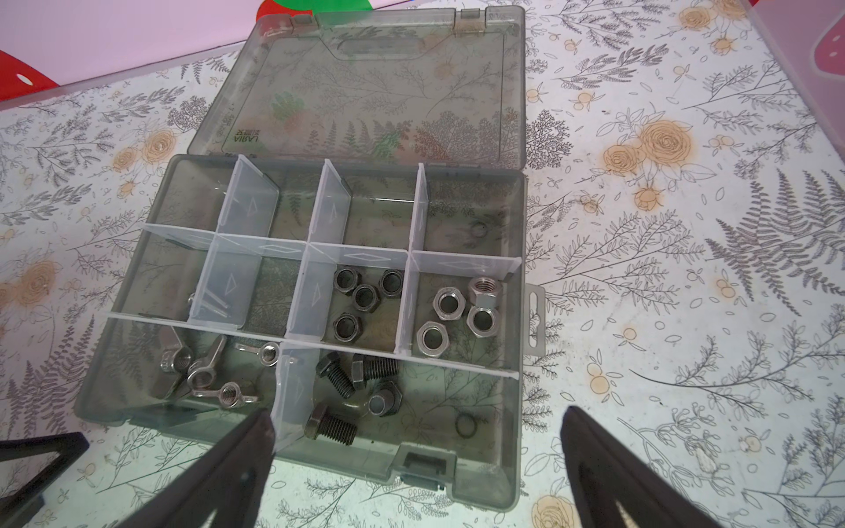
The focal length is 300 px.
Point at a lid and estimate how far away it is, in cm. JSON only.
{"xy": [394, 86], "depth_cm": 31.3}
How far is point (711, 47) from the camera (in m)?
0.280
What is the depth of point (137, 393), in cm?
24.0
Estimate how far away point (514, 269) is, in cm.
20.3
